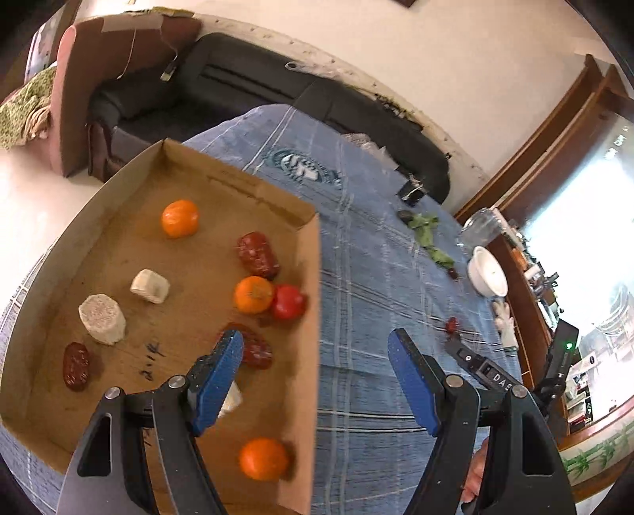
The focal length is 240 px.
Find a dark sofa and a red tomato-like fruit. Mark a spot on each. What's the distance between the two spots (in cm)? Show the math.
Dark sofa: pixel (246, 79), depth: about 102.7 cm
Red tomato-like fruit: pixel (289, 302), depth: about 20.2 cm
Difference across the image: about 113.8 cm
Depth difference = 102.7 - 20.2 = 82.5 cm
Total distance = sqrt(difference across the image^2 + depth difference^2) = sqrt(113.8^2 + 82.5^2) = 140.6 cm
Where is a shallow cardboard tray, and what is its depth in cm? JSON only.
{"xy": [313, 301], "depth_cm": 20.8}
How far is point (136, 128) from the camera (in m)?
0.746
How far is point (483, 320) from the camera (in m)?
0.458
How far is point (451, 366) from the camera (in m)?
0.307
